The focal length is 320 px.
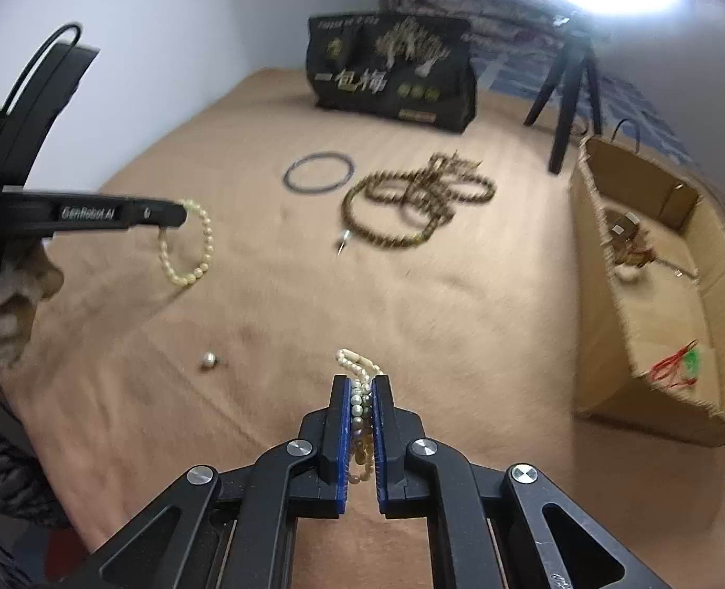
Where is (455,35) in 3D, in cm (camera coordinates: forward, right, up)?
(26.7, 10.6, 29.3)

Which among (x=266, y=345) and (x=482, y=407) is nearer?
(x=482, y=407)

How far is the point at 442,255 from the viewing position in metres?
0.230

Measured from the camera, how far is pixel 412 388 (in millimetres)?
174

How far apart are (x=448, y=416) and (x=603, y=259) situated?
0.128 meters

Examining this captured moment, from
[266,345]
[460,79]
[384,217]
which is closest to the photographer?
[266,345]

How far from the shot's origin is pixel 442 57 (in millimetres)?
293

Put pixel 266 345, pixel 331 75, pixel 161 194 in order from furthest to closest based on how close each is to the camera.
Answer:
pixel 331 75 > pixel 161 194 > pixel 266 345

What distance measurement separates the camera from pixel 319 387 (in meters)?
0.179

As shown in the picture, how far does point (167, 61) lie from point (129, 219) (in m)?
0.508

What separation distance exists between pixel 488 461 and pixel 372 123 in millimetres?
387

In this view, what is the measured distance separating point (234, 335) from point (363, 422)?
0.422 ft

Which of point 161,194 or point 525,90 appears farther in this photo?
point 525,90

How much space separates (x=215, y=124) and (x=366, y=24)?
28.5 centimetres

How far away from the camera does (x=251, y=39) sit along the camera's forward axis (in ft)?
1.675

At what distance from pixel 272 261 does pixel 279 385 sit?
0.101m

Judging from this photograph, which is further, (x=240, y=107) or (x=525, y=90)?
(x=525, y=90)

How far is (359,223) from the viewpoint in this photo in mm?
250

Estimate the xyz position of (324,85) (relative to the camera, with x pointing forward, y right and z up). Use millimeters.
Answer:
(394, -55, 301)

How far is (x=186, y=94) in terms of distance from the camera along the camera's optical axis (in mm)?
459

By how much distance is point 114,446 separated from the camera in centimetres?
15.9

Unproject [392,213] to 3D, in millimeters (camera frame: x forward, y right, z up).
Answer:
(261, 25, 67)

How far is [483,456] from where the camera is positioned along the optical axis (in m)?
0.147
